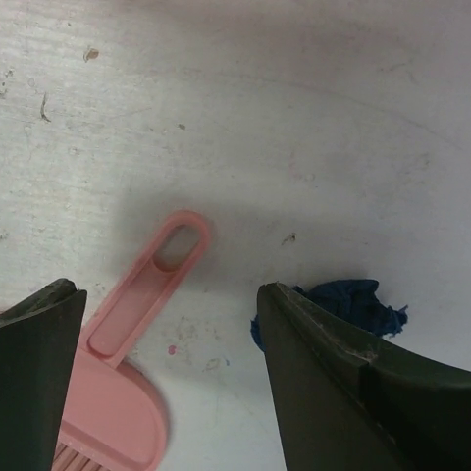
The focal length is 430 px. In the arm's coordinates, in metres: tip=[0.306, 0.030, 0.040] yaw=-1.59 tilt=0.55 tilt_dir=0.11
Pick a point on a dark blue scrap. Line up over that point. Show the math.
Dark blue scrap: pixel (345, 298)
Spot straight below the gripper: (175, 251)
Error right in the picture ≈ 0.070 m
Error up in the picture ≈ -0.014 m
Picture right, in the arm's axes = (cos(yaw), sin(yaw)) = (cos(-1.59), sin(-1.59)) = (-0.019, -1.000)
Picture up, in the arm's axes = (-sin(yaw), cos(yaw)) = (1.000, -0.019)
Move = error right × picture right + error up × picture up = 0.070 × (-0.019, -1.000) + (-0.014) × (1.000, -0.019) = (-0.015, -0.070) m
Target = tip + move = (0.306, 0.030) + (-0.015, -0.070) = (0.291, -0.040) m
Distance to move = √((-0.015)² + (-0.070)²) = 0.072 m
Lined up before the move (within 0.02 m)? 0.072 ≥ 0.02, so no
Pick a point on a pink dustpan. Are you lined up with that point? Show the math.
Pink dustpan: pixel (114, 421)
Spot straight below the gripper: (175, 251)
Error right in the picture ≈ -0.030 m
Error up in the picture ≈ -0.090 m
Picture right, in the arm's axes = (cos(yaw), sin(yaw)) = (cos(-1.59), sin(-1.59)) = (-0.019, -1.000)
Picture up, in the arm's axes = (-sin(yaw), cos(yaw)) = (1.000, -0.019)
Move = error right × picture right + error up × picture up = -0.030 × (-0.019, -1.000) + (-0.090) × (1.000, -0.019) = (-0.089, 0.032) m
Target = tip + move = (0.306, 0.030) + (-0.089, 0.032) = (0.217, 0.062) m
Distance to move = √((-0.089)² + 0.032²) = 0.095 m
Lined up (within 0.02 m)? 0.095 ≥ 0.02, so no
